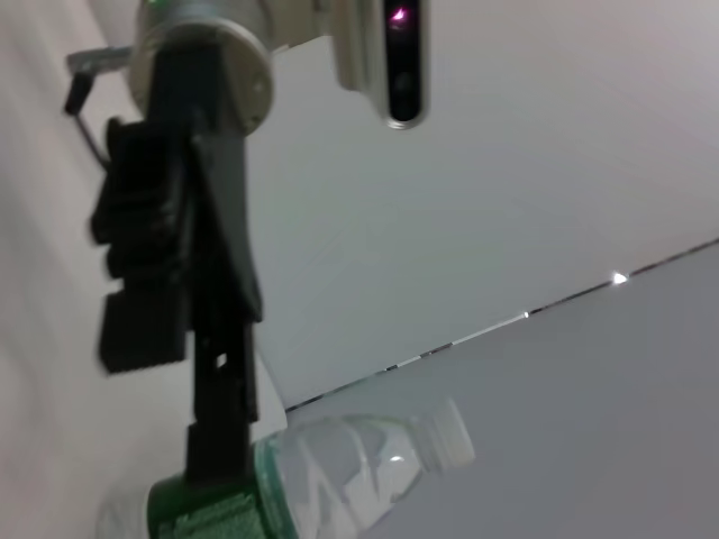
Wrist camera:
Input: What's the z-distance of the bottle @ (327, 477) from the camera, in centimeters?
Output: 30.8 cm
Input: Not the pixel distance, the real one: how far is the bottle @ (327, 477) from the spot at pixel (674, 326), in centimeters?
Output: 55.0 cm
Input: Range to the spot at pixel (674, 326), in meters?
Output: 0.734 m
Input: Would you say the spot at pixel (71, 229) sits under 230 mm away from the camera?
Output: no
